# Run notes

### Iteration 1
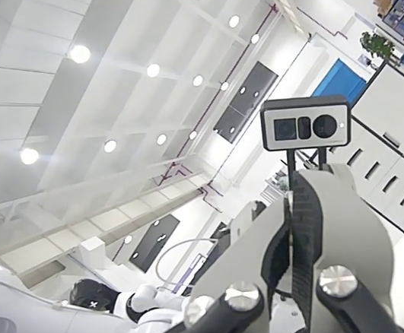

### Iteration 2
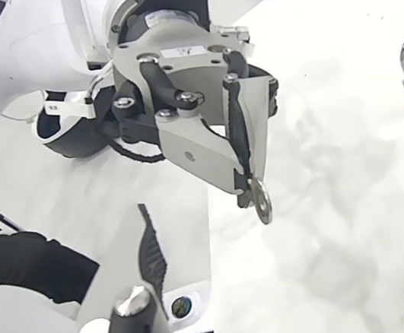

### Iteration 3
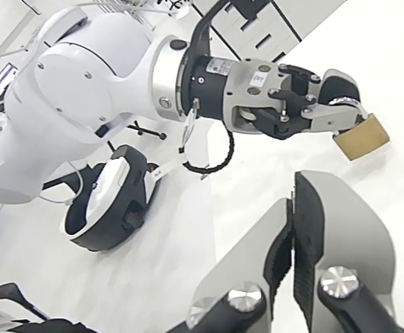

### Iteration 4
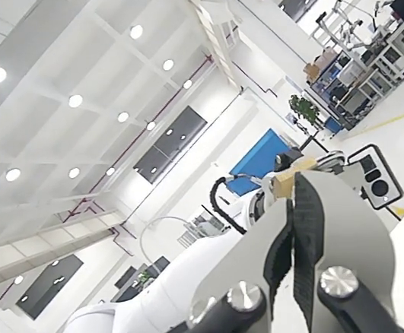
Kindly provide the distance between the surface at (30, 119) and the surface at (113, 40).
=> Looks like 1.53 meters.
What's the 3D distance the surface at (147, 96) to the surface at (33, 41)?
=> Around 2.53 meters, point to point.
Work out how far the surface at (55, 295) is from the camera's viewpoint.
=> About 6.58 meters from the camera.
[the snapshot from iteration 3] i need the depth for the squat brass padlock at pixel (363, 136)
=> I'd say 0.33 meters.
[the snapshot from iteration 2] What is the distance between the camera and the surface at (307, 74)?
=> About 0.40 meters.
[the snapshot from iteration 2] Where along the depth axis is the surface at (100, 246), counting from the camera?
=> Its depth is about 1.96 meters.
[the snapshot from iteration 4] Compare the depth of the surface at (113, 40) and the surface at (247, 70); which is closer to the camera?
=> The surface at (113, 40), by the look of it.
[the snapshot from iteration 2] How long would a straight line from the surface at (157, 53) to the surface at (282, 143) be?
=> That's roughly 0.20 meters.
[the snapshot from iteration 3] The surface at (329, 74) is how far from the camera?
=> Roughly 0.32 meters.
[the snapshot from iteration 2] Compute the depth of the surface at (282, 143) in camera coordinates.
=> It's about 0.37 meters away.
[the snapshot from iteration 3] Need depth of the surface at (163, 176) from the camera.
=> The surface at (163, 176) sits about 2.79 meters away.
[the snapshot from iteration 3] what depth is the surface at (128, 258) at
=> Around 2.40 meters.
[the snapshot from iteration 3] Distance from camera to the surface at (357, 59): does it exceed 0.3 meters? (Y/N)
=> Y
